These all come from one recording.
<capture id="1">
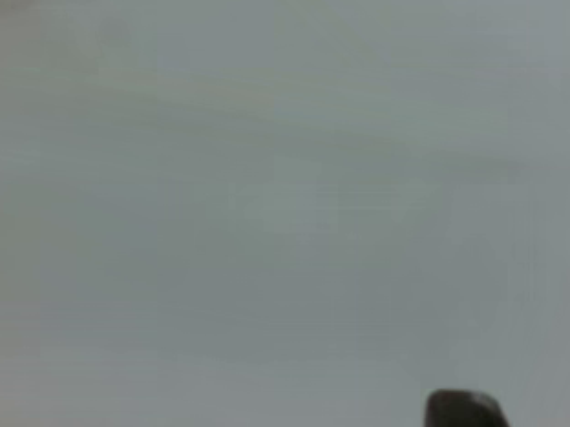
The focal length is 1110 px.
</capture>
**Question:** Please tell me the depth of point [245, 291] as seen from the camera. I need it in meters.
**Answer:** around 0.507 m

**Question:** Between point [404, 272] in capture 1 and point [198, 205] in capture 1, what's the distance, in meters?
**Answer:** around 0.102 m

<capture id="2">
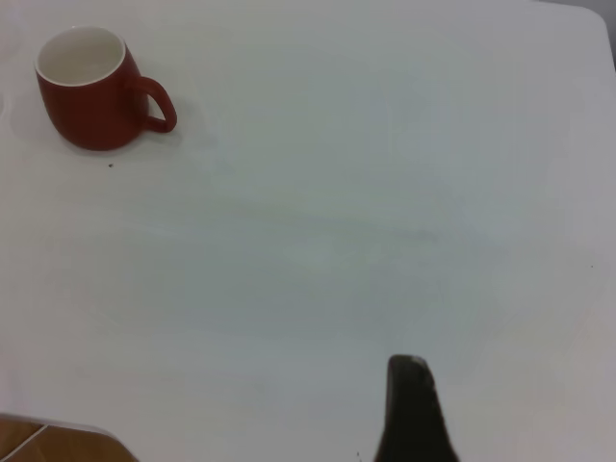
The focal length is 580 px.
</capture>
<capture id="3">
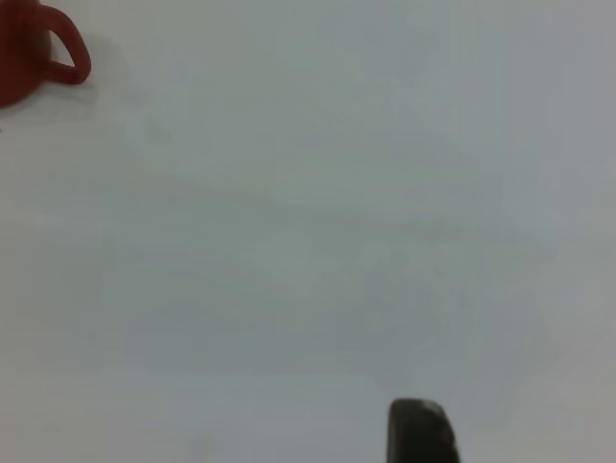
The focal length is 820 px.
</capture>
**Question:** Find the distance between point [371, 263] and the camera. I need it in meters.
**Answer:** around 0.531 m

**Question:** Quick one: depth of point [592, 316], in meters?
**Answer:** around 0.521 m

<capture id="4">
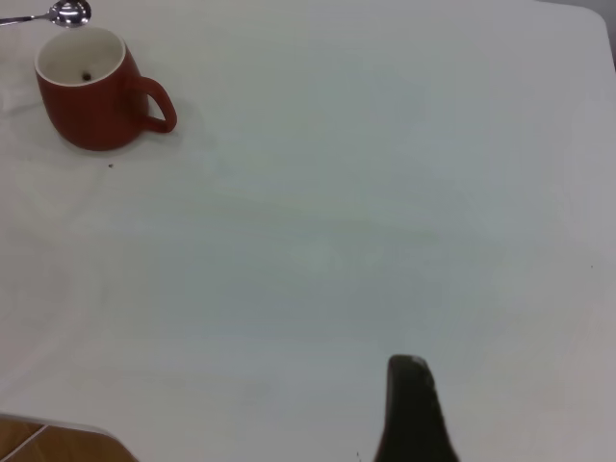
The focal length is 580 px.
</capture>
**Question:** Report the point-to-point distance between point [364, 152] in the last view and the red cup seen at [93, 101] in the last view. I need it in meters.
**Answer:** around 0.259 m

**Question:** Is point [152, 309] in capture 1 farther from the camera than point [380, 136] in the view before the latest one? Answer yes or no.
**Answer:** no

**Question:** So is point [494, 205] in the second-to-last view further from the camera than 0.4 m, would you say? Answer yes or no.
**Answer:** yes

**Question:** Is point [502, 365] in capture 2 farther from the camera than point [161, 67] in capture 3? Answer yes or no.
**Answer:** no

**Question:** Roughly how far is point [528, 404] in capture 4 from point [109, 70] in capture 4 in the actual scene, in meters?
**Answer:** around 0.470 m

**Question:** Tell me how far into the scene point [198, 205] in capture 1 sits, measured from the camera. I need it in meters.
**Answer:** around 0.528 m

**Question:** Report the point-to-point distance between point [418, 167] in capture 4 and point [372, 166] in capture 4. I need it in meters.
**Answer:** around 0.045 m

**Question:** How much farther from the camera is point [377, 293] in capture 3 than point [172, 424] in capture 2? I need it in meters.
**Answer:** 0.068 m

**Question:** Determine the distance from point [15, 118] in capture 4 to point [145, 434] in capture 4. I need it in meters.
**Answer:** around 0.362 m

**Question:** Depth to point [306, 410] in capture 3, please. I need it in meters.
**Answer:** around 0.479 m

